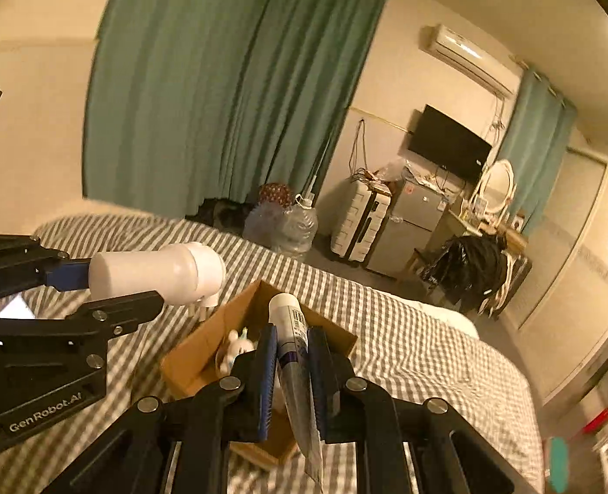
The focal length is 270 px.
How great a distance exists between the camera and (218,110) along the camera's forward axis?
171.7 cm

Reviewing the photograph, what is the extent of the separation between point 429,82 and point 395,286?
1.71 metres

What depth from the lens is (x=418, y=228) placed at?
188.8cm

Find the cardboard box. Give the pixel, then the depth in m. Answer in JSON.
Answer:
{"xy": [201, 354], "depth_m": 0.335}

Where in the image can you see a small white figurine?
(233,349)

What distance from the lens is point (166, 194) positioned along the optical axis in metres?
1.40

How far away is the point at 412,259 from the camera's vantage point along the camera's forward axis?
67.78 inches

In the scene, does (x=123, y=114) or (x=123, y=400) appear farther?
(x=123, y=114)

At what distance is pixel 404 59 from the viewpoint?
1.67 metres

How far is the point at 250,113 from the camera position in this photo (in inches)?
78.68

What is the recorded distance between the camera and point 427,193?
178.5 centimetres

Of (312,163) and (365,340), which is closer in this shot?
(365,340)

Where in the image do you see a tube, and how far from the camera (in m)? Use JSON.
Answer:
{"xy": [294, 362], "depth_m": 0.106}

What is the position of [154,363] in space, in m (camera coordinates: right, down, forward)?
(-0.225, 0.173, 0.331)

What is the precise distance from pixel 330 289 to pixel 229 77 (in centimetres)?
184.6

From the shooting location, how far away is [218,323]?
350 millimetres

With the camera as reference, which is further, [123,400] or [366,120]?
[366,120]

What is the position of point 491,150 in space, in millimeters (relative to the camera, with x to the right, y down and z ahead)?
(1679, -886, 1854)

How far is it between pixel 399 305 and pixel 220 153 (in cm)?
194.7

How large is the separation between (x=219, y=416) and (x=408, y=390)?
0.42 metres
